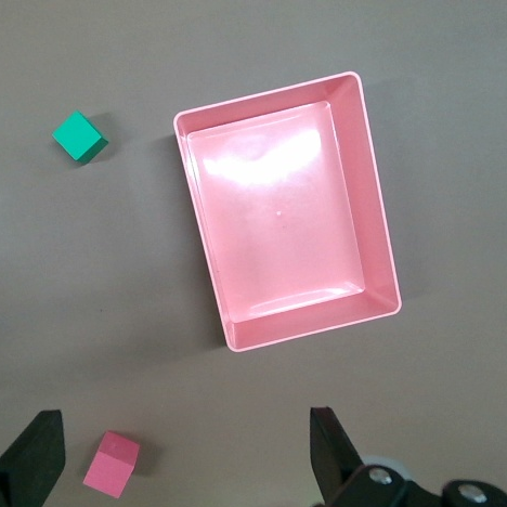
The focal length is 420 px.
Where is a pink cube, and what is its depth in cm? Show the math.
Pixel: (112, 466)
Edges: (95, 456), (131, 472)
Span in the image = sqrt((131 - 95)^2 + (472 - 456)^2) = 39 px
True span: about 5.9 cm
Depth = focal length * true span / span in the image = 420 * 5.9 / 39 = 63.5 cm
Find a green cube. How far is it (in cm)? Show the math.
Pixel: (80, 140)
Edges: (63, 122), (95, 154)
Span in the image = sqrt((95 - 63)^2 + (154 - 122)^2) = 45 px
True span: about 5.9 cm
Depth = focal length * true span / span in the image = 420 * 5.9 / 45 = 55.1 cm
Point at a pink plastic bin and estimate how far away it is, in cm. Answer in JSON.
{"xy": [281, 163], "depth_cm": 62.6}
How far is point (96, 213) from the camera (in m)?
0.632
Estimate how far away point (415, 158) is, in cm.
62.9
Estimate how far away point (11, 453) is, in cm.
11.9
